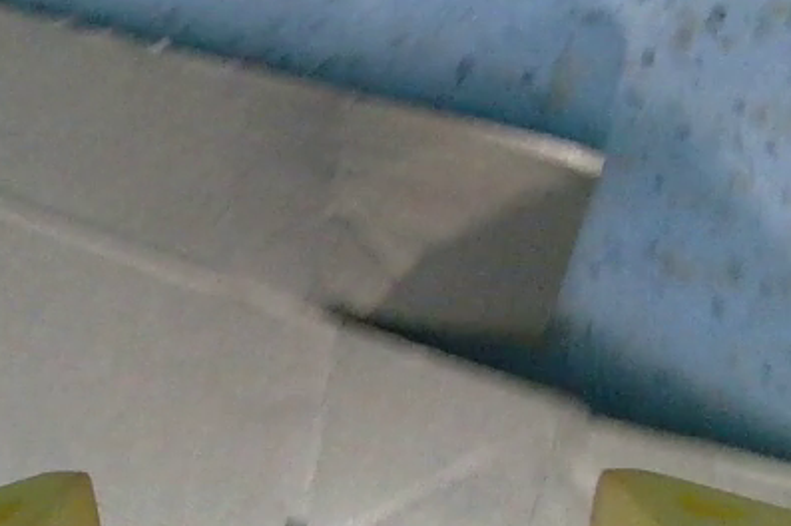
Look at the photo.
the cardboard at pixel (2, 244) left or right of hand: left
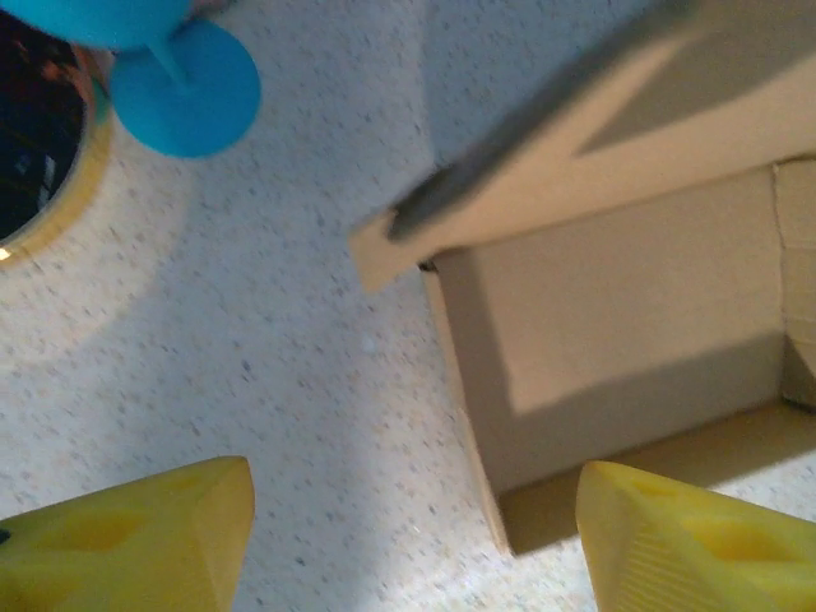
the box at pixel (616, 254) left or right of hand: right
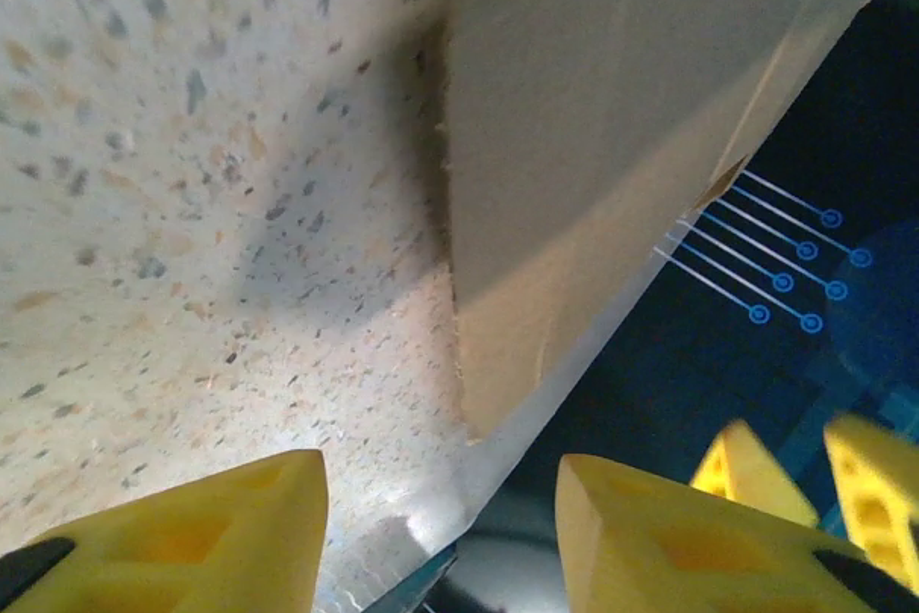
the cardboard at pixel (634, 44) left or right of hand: right
